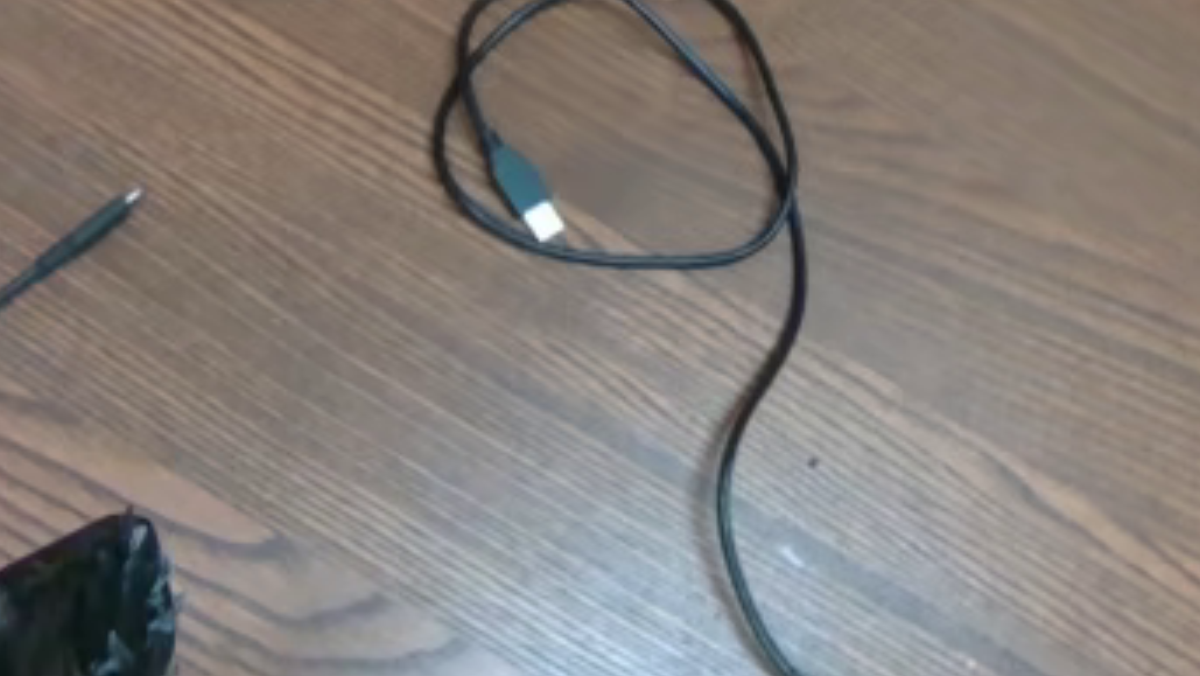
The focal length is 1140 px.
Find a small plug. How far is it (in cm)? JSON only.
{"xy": [519, 187], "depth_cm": 45.4}
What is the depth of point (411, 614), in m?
0.38
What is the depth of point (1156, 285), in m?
0.53
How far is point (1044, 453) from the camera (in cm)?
47.6
